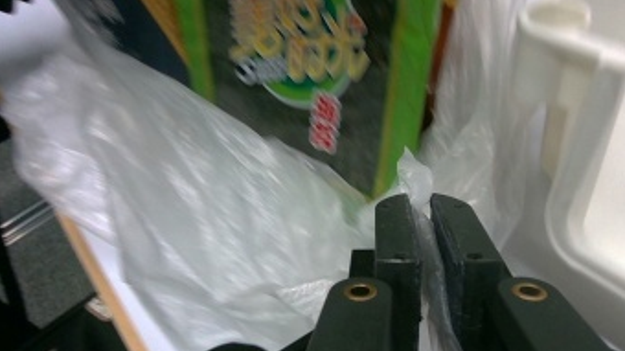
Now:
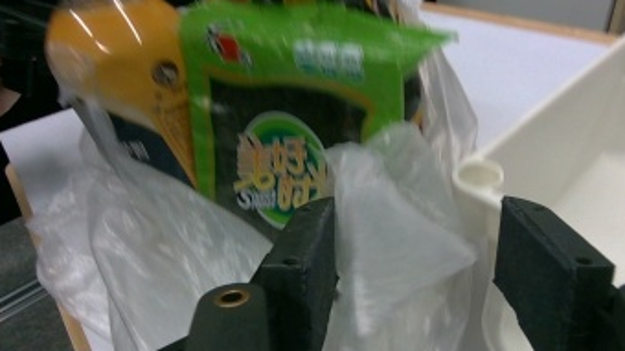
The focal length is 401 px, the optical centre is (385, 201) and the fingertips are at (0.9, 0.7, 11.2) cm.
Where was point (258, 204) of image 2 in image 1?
[263, 77]
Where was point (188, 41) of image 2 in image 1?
out of view
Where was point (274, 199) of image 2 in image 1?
[284, 68]
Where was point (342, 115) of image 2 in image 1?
out of view
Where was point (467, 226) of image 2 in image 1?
[525, 85]
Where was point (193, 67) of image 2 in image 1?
out of view
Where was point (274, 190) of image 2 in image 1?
[282, 55]
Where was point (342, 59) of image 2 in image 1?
out of view
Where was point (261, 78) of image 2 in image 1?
out of view
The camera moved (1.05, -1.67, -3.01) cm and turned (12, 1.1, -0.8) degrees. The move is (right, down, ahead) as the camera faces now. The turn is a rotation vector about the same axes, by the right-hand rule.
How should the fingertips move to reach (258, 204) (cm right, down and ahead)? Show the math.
Match in image 1: (263, 77)
Lens distortion: small
Without the rotation = (263, 77) rotated by (-12, -1.1, 0.8) degrees = (261, 163)
Parallax in y = 163 - 204 = -41 px
Pixels from centre = 163 - 201 = -38 px
Depth = (focal length * move down - pixels from centre * move ahead) / parallax = (401 * (-1.67) - (-38) * (-3.01)) / (-41) = (-669.67 - 114.38) / (-41) = -784.05 / (-41) = 19.1 cm
Right of the camera = (x - centre x) * depth / focal length = (258 - 385) * 19.1 / 401 = -6.0 cm
Down from the camera = (y - centre y) * depth / focal length = (204 - 201) * 19.1 / 401 = 0.1 cm
Offset = (right, down, depth) - fingertips = (-6.0, 0.1, 19.1) - (0.9, 0.7, 11.2) = (-6.9, -0.6, 7.9) cm
Would closing now pinch that exact spot? no
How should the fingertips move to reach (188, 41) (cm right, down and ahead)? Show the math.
Match in image 1: out of view, so can't triangulate
Depth by eye ~ 16.3 cm
Right of the camera = (x - centre x) * depth / focal length = (188 - 385) * 16.3 / 401 = -8.0 cm
Down from the camera = (y - centre y) * depth / focal length = (41 - 201) * 16.3 / 401 = -6.5 cm
Offset = (right, down, depth) - fingertips = (-8.0, -6.5, 16.3) - (0.9, 0.7, 11.2) = (-8.9, -7.2, 5.1) cm
Would closing now pinch that exact spot? no
